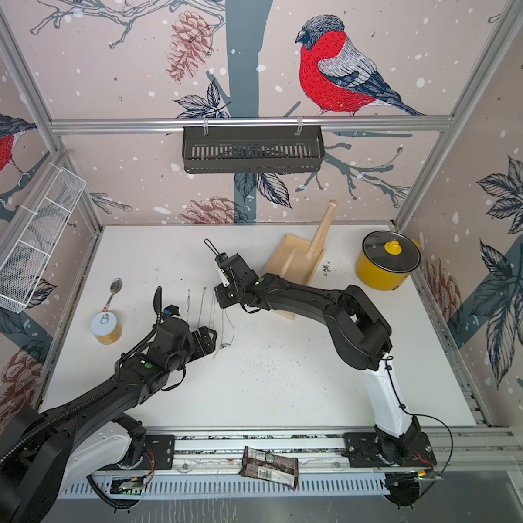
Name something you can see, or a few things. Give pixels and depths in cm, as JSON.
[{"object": "small electronics board", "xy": [134, 486], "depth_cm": 71.2}, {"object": "dark snack wrapper packet", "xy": [266, 465], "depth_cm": 71.3}, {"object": "yellow can with white lid", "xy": [104, 326], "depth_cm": 90.7}, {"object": "black hanging wire basket", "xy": [234, 149], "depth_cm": 106.9}, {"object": "metal spoon", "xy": [116, 285], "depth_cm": 103.6}, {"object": "yellow pot with black lid", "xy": [387, 258], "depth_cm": 97.1}]
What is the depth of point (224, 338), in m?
0.937
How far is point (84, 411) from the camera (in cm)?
48.6
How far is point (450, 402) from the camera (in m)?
0.838
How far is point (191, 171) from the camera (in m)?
0.928
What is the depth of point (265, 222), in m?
1.273
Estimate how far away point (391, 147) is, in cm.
102.9
